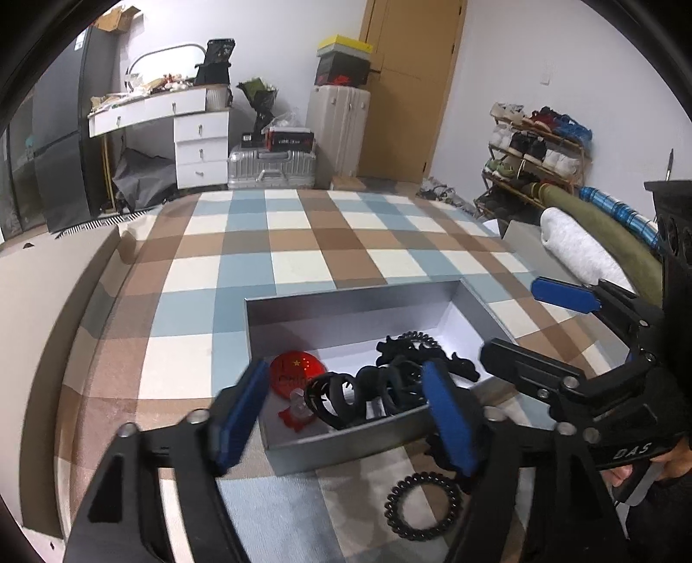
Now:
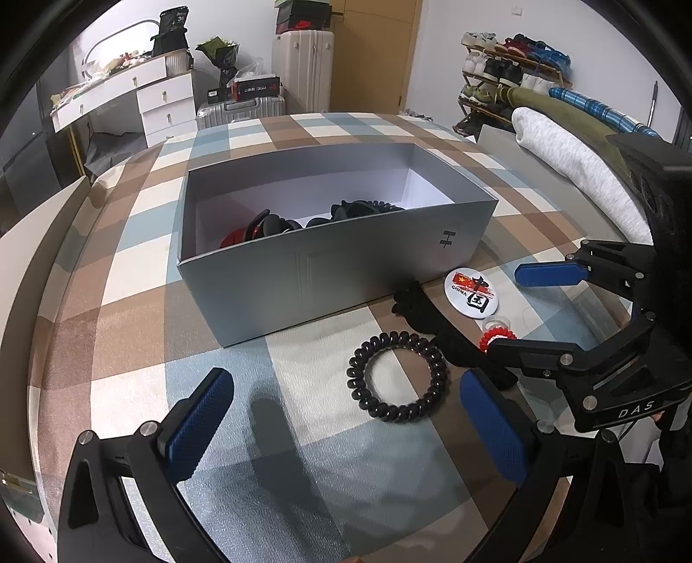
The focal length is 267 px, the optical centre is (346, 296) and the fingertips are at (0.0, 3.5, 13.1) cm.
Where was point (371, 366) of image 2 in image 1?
[403, 498]
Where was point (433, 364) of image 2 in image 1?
[451, 497]
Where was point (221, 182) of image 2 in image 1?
[276, 312]
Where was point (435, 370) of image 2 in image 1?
[452, 502]
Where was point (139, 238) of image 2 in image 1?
[176, 327]
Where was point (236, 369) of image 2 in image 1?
[290, 498]
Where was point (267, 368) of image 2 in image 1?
[317, 498]
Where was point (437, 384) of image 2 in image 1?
[452, 513]
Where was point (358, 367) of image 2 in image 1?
[393, 501]
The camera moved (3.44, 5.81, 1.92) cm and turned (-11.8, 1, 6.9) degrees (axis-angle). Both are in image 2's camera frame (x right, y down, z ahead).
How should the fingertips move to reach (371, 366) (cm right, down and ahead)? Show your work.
Match in image 1: (403, 498)
Lens distortion: too large to triangulate
Depth ≈ 13.8 cm
Right of the camera = (x - centre x) × depth / focal length = (371 - 346) × 13.8 / 267 = 1.3 cm
Down from the camera = (y - centre y) × depth / focal length = (366 - 296) × 13.8 / 267 = 3.6 cm
From the fingertips = (right, down, depth) - fingertips = (1.3, 3.6, 13.8) - (0.0, 3.5, 13.1) = (1.3, 0.1, 0.7) cm
Between the fingers? maybe
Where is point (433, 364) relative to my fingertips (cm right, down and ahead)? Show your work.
Match in image 1: (451, 497)
Lens distortion: too large to triangulate
Depth ≈ 13.5 cm
Right of the camera ≈ 4.7 cm
Down from the camera ≈ 3.6 cm
From the fingertips = (right, down, depth) - fingertips = (4.7, 3.6, 13.5) - (0.0, 3.5, 13.1) = (4.7, 0.1, 0.4) cm
Between the fingers? maybe
